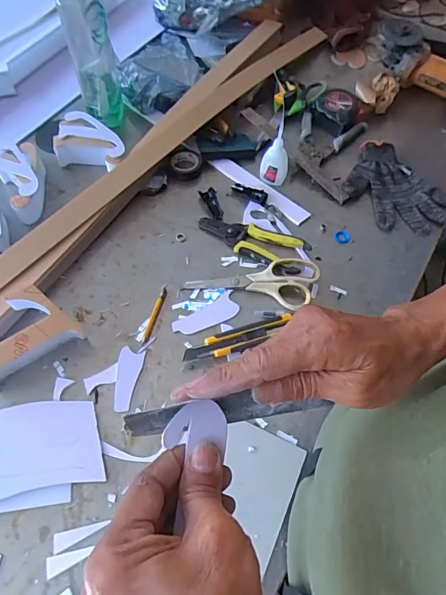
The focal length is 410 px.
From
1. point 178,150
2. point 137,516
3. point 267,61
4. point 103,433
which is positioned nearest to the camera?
point 137,516

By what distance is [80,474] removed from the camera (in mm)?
448

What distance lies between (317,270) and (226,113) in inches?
14.68

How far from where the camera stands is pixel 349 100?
29.91 inches

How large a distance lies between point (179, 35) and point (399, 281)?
28.44 inches

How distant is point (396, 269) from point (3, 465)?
1.885ft

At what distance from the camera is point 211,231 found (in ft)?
2.085

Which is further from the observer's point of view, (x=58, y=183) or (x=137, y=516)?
(x=58, y=183)

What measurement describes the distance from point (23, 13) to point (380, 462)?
53.25 inches

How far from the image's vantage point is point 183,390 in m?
0.264

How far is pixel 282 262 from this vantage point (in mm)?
589

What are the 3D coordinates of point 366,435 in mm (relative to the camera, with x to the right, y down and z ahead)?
(104, 100, 296)

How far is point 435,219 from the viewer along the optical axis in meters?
0.667

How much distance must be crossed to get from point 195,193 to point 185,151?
91mm

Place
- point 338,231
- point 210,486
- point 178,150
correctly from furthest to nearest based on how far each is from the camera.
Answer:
point 178,150 → point 338,231 → point 210,486

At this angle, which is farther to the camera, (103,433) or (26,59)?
(26,59)

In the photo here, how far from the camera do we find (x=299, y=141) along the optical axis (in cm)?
74.0

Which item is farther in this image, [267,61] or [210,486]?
[267,61]

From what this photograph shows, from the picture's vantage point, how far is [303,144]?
2.412ft

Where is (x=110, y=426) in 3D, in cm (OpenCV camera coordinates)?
(-13.3, 15.3, 48.2)

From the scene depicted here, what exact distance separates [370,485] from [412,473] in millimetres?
34

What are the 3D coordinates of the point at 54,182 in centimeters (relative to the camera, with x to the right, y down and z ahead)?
(-28.2, -19.3, 68.5)

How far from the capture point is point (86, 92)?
0.682 m
